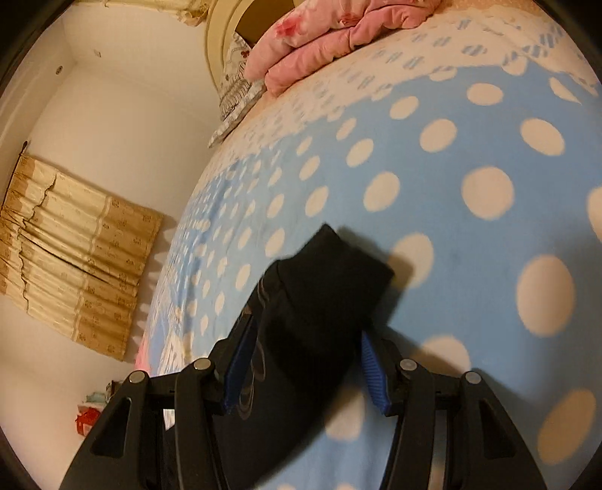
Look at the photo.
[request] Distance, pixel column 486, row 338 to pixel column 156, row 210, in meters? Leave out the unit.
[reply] 2.145
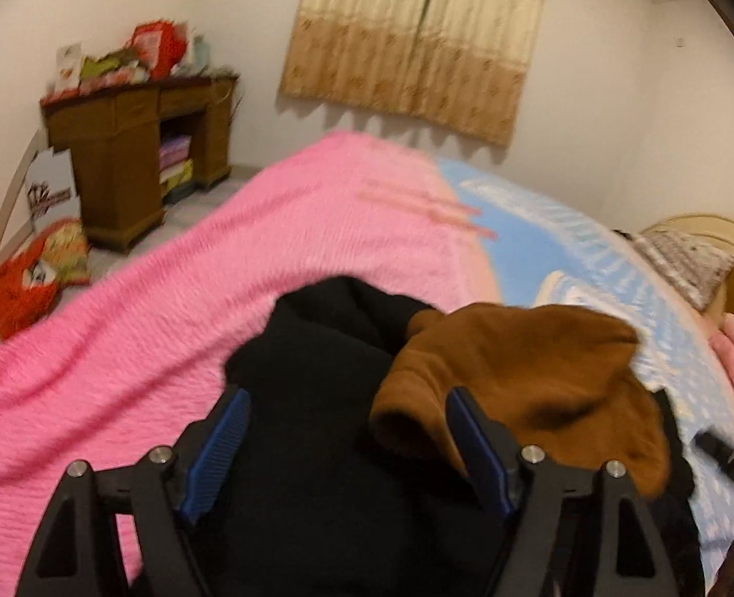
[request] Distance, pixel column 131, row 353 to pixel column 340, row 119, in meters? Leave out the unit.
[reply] 2.064
